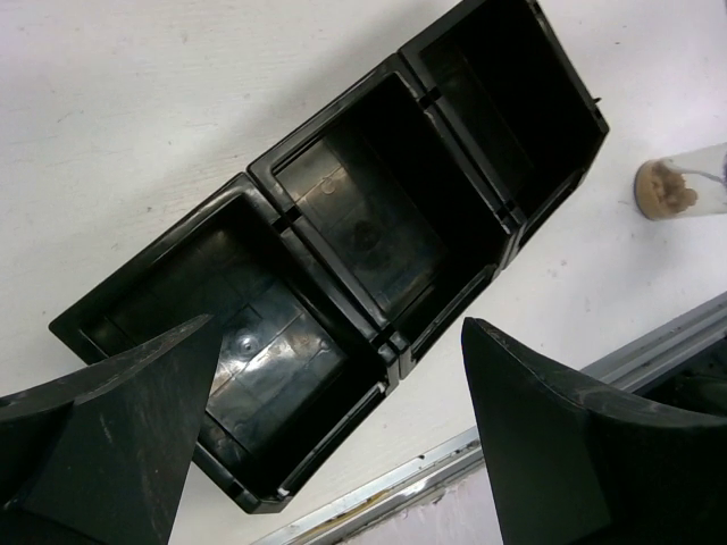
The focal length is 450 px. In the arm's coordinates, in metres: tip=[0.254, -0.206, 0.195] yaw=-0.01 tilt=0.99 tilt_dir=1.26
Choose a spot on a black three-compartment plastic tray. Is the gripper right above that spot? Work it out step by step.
Black three-compartment plastic tray: pixel (334, 258)
Going straight down, the gripper lands at: (246, 311)
Offset right in the picture: about 0.036 m
Offset up in the picture: about 0.031 m
Picture right, in the arm's axes = (cos(yaw), sin(yaw)) = (cos(-0.01), sin(-0.01)) = (1.000, -0.010)
Picture up, in the arm's axes = (-sin(yaw), cos(yaw)) = (0.010, 1.000)
Move = offset right * picture right + offset up * picture up = 0.036 * (1.000, -0.010) + 0.031 * (0.010, 1.000) = (0.036, 0.031) m
Target = tip + move = (0.254, -0.206) + (0.036, 0.031) = (0.290, -0.175) m
Length of the move = sqrt(0.036^2 + 0.031^2) = 0.048 m
Lined up (within 0.02 m)? 0.048 >= 0.02, so no
